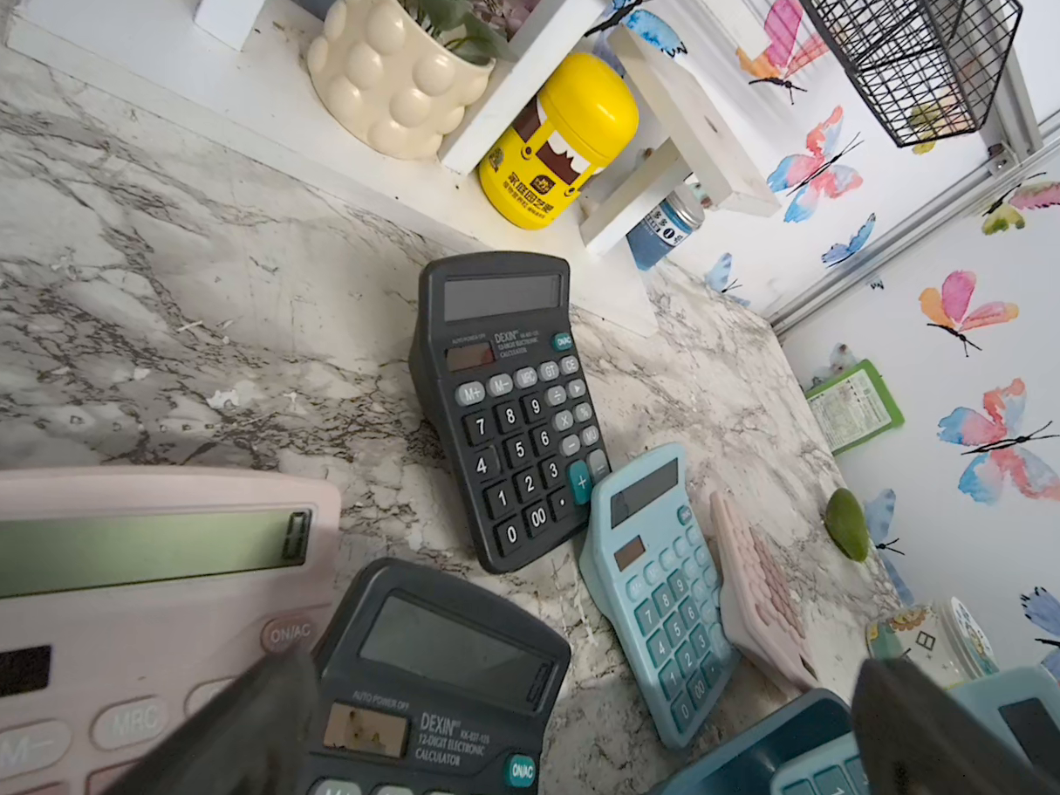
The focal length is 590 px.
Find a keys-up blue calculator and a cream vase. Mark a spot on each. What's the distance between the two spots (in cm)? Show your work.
Keys-up blue calculator: at (646, 561), depth ≈ 35.9 cm
Cream vase: at (395, 85), depth ≈ 35.2 cm
Offset in the image plane ≈ 30.9 cm
Depth offset = 35.9 − 35.2 = 0.7 cm
Distance = √(offset in the image plane² + depth offset²) = √(30.9² + 0.7²) = 30.9 cm
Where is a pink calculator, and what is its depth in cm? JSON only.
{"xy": [762, 615], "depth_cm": 37.9}
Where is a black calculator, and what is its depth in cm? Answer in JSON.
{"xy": [495, 353], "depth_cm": 30.7}
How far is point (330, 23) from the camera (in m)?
0.351
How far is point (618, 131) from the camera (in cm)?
42.2
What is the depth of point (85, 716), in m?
0.155
